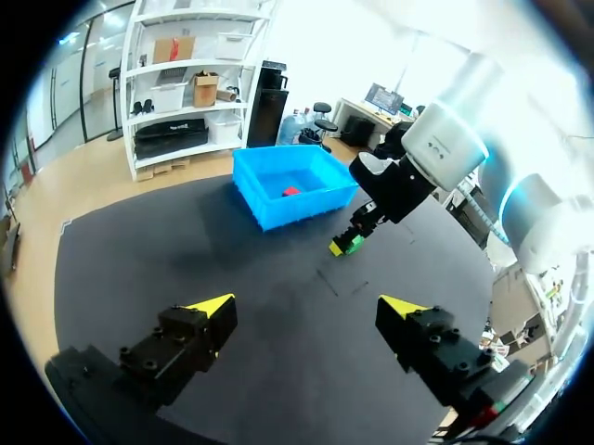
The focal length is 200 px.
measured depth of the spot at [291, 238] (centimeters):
33.7
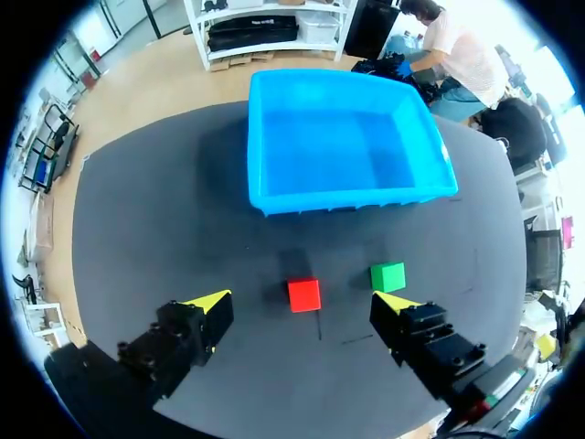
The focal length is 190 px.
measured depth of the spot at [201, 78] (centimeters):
104.6
